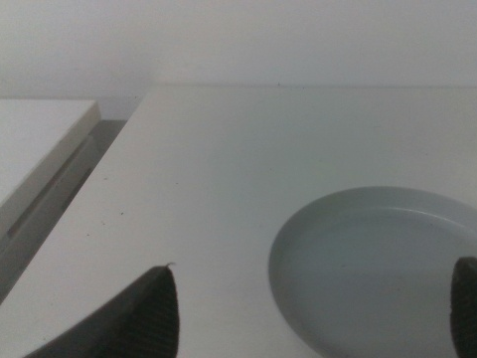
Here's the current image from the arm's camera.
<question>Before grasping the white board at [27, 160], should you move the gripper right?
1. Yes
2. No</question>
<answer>2. No</answer>
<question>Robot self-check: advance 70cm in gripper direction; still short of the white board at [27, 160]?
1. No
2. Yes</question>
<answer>1. No</answer>
